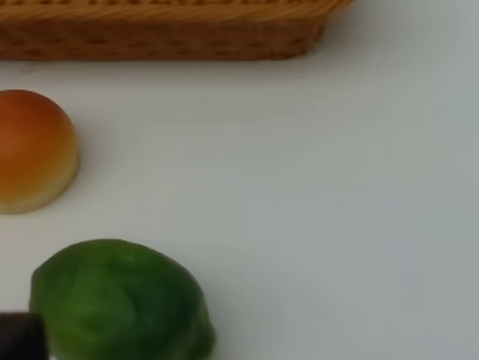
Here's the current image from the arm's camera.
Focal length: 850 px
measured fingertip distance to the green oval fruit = 0.256 metres
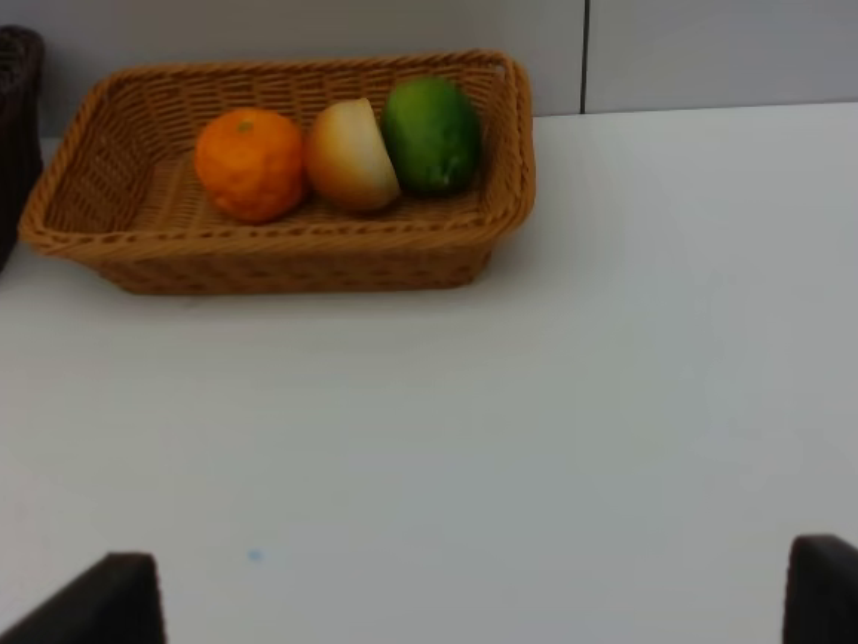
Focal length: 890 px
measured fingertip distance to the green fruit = 0.435 metres
